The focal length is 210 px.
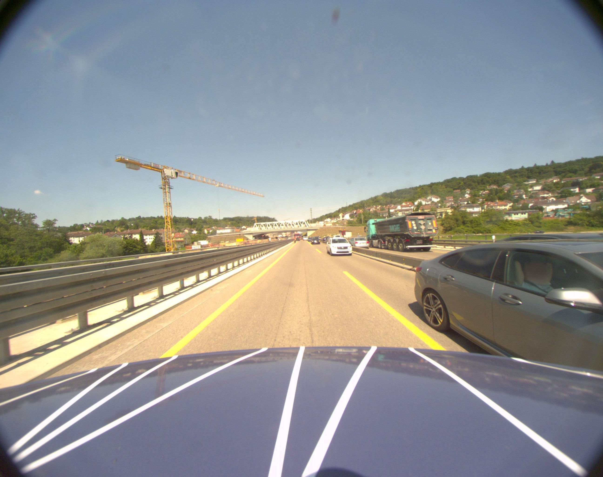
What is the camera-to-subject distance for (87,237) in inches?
2719

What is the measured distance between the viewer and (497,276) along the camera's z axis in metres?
3.66

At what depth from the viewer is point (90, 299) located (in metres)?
3.61

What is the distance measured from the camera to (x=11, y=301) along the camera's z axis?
2.62 m

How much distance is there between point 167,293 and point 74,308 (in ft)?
11.2

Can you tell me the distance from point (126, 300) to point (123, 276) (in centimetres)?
51

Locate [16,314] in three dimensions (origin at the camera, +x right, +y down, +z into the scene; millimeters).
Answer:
(-3620, 930, 2676)

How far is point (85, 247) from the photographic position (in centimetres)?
7562

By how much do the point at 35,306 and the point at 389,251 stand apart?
2209 cm

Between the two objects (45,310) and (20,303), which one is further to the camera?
(45,310)

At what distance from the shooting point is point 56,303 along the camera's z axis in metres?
3.11

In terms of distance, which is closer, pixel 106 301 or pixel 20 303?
pixel 20 303

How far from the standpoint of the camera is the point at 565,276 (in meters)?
2.81

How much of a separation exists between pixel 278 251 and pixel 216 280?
1735cm

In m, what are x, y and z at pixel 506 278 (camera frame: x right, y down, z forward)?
(3.47, 0.64, 3.60)

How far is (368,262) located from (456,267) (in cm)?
1046

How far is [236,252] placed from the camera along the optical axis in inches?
445

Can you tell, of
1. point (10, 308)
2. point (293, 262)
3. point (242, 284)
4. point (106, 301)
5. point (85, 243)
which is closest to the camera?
point (10, 308)

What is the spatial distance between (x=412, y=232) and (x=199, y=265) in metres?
15.4

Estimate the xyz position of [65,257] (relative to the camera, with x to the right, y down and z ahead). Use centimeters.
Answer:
(-8214, 567, 7347)

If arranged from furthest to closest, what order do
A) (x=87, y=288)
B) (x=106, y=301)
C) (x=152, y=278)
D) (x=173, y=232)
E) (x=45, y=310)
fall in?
(x=173, y=232), (x=152, y=278), (x=106, y=301), (x=87, y=288), (x=45, y=310)

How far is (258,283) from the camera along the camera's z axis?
8.08 m

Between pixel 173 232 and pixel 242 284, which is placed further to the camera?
pixel 173 232
